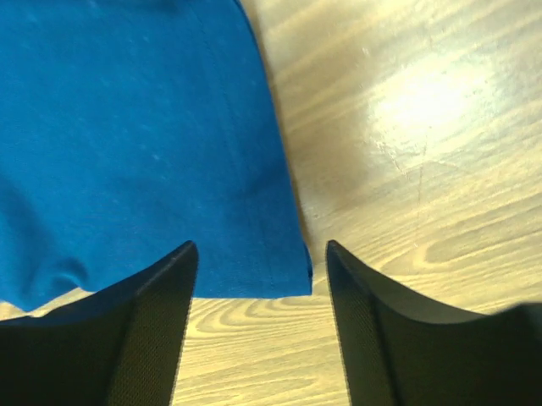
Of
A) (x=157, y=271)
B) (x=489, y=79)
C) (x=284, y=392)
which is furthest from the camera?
(x=284, y=392)

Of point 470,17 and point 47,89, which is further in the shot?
point 47,89

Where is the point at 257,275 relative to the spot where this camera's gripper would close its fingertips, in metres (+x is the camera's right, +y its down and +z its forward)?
(-0.003, 0.021, 0.041)

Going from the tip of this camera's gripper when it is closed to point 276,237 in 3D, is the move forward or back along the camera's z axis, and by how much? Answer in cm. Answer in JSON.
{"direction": "forward", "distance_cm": 2.6}

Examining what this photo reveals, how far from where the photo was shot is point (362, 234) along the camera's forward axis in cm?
17.1

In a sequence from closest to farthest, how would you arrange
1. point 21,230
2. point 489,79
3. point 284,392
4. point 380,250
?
point 489,79, point 380,250, point 21,230, point 284,392

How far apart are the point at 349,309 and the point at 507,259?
11.1 cm

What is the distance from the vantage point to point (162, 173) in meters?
0.167

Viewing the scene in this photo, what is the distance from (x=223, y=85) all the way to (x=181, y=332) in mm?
102

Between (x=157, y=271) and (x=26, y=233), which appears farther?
(x=26, y=233)

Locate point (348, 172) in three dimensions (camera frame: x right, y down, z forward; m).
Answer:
(0.035, -0.015, 0.156)

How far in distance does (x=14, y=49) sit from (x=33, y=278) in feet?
0.441

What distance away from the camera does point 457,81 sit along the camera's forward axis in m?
0.131

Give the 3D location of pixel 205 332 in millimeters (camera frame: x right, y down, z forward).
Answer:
(-46, 87, 225)

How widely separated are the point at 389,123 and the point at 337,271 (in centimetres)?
6.7

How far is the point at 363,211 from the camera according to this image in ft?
0.541

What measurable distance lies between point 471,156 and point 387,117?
4.2 cm

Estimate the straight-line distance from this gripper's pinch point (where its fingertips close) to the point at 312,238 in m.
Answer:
0.039

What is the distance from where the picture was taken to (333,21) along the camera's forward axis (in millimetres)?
127

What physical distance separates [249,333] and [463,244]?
0.140 metres

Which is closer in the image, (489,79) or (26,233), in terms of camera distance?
(489,79)

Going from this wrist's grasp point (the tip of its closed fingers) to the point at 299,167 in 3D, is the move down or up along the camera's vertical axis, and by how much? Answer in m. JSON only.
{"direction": "up", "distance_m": 0.037}

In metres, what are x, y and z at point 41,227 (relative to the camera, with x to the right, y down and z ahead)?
(-0.137, 0.013, 0.194)

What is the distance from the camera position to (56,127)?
0.530 feet

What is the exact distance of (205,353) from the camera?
0.237 meters

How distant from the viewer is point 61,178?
0.176 metres

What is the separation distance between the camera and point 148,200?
177 mm
